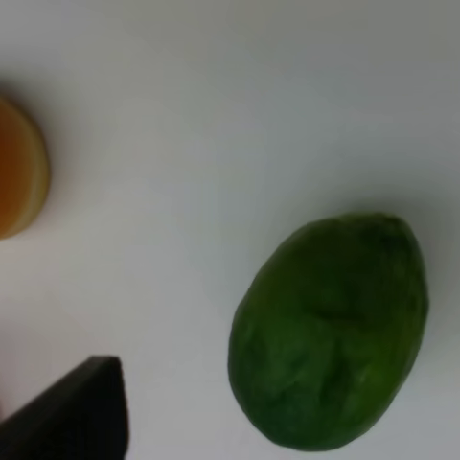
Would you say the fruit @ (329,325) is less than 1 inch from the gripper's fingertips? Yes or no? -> No.
